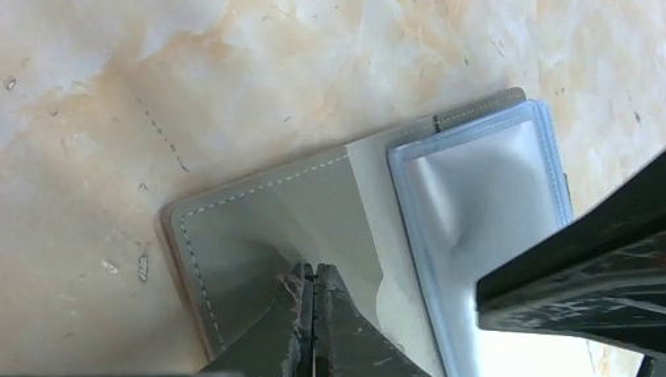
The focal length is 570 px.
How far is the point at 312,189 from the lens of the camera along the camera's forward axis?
0.165m

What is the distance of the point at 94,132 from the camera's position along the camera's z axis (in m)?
0.128

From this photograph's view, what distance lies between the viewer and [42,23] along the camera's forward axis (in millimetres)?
123

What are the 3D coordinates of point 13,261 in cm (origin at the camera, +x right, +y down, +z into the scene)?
(-6.6, 1.5, 11.5)

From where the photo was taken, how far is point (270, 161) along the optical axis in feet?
0.517

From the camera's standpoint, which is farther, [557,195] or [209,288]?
[557,195]

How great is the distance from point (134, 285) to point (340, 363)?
0.214ft

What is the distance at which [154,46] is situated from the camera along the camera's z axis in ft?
0.455

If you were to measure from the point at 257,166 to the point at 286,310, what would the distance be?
0.177 feet

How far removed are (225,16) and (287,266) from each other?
2.74 inches

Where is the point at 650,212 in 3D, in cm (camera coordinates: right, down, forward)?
(7.1, 0.5, 12.8)

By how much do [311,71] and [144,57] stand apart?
5.1 cm

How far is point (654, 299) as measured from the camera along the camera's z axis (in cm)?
13.8

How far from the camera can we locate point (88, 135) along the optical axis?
12.7 cm

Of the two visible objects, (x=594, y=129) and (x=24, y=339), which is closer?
(x=24, y=339)

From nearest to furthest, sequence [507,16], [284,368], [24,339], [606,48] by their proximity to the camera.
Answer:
[284,368] → [24,339] → [507,16] → [606,48]

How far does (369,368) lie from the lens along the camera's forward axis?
0.275 feet

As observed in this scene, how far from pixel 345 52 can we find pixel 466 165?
0.059m

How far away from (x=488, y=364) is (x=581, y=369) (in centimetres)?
6.8

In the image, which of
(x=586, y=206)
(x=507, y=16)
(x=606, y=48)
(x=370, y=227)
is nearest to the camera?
(x=370, y=227)

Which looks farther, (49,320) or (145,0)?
(145,0)

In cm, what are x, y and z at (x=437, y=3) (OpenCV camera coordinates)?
(3.8, -6.7, 20.9)

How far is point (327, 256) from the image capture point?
16.7 centimetres
